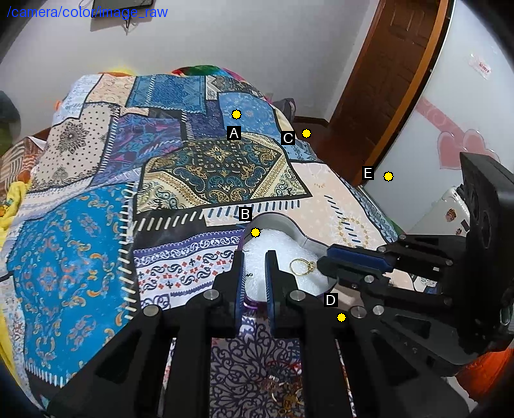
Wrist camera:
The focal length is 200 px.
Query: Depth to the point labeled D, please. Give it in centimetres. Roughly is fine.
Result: 6cm
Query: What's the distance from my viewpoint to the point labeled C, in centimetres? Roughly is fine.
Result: 186cm
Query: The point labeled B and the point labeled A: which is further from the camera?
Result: The point labeled A
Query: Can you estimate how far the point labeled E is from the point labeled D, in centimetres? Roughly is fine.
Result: 127cm
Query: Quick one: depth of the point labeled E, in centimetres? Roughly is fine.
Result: 103cm
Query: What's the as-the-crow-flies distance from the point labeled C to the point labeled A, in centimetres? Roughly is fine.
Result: 147cm
